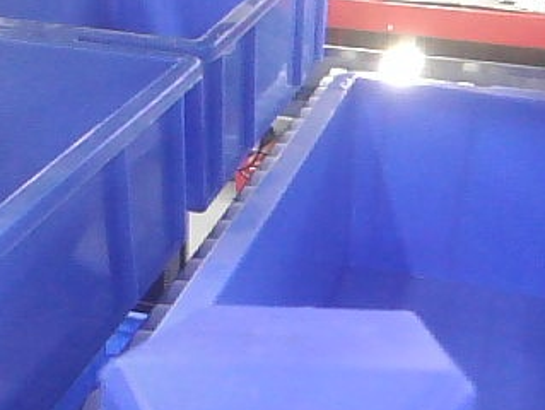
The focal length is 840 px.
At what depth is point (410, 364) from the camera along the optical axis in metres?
0.090

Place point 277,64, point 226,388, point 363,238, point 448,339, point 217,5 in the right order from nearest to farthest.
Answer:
1. point 226,388
2. point 448,339
3. point 363,238
4. point 277,64
5. point 217,5

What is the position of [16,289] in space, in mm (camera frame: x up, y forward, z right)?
(-47, 468, -141)

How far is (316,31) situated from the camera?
1.051 metres

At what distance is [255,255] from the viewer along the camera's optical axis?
0.446 metres

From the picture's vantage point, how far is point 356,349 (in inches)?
3.73

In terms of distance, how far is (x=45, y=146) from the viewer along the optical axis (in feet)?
2.472

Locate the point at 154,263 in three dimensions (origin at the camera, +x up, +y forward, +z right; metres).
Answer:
(-0.045, 0.651, -0.090)

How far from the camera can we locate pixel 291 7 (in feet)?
3.074

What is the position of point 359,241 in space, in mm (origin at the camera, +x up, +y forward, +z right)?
(-31, 707, 73)

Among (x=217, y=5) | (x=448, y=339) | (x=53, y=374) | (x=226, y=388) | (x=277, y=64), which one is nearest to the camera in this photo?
(x=226, y=388)

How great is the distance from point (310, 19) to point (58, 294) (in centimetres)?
58.9

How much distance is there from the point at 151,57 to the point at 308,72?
0.380 meters

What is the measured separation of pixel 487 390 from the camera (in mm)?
583

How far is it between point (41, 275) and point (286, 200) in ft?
0.488

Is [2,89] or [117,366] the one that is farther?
[2,89]

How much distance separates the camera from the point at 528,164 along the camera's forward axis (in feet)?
2.124

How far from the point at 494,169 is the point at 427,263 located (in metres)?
0.098

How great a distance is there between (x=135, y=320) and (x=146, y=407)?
558 millimetres

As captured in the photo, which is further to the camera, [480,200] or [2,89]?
[2,89]

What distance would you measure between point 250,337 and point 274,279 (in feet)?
1.290

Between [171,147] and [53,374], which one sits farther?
[171,147]

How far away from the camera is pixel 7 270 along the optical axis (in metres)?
0.458
